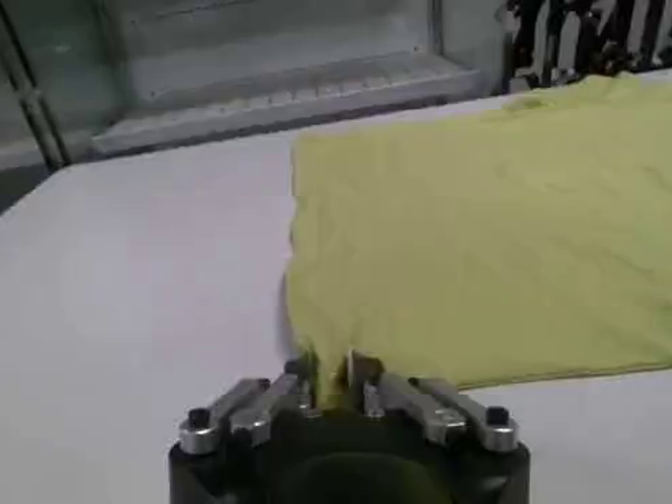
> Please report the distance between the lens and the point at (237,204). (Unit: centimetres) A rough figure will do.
42 centimetres
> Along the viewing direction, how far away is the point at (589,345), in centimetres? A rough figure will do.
22 centimetres
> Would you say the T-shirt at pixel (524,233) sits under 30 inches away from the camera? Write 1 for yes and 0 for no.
1
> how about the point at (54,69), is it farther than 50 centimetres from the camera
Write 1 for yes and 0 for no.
1
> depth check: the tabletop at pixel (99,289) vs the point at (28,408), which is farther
the tabletop at pixel (99,289)
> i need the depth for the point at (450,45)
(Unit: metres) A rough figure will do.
1.25 metres
